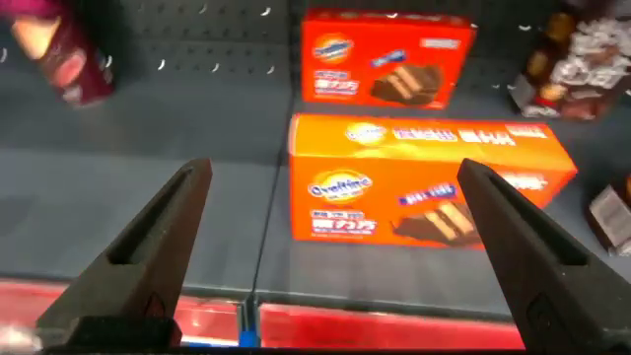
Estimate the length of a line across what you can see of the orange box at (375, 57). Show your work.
Physical span ≈ 18.8 cm
Opposite edges: (303, 53), (462, 63)
Apparent span = sqrt((462 - 303)^2 + (63 - 53)^2) = 159 px
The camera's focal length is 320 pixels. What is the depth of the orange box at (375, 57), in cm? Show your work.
Distance from the camera = focal length * physical span / apparent span = 320 * 18.8 / 159 = 37.8 cm
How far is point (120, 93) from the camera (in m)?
0.408
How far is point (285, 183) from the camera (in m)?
0.316
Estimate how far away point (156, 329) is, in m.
0.061
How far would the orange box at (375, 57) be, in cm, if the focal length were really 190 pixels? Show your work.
Distance from the camera = focal length * physical span / apparent span = 190 * 18.8 / 159 = 22.5 cm
